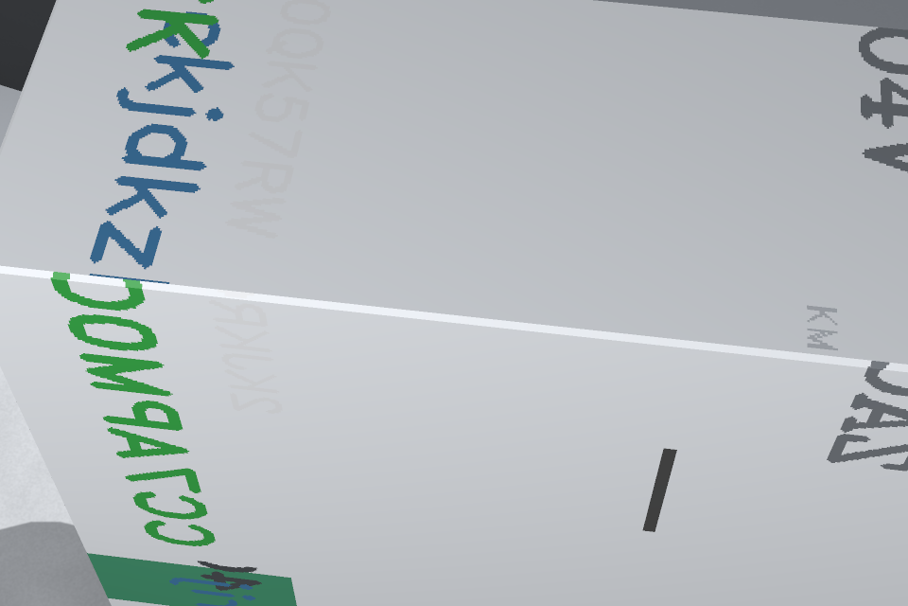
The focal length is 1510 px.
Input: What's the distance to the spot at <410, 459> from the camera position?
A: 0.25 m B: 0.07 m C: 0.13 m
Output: A
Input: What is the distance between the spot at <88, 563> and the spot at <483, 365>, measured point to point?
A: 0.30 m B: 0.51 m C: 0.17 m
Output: C
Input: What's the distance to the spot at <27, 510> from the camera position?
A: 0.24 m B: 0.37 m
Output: B
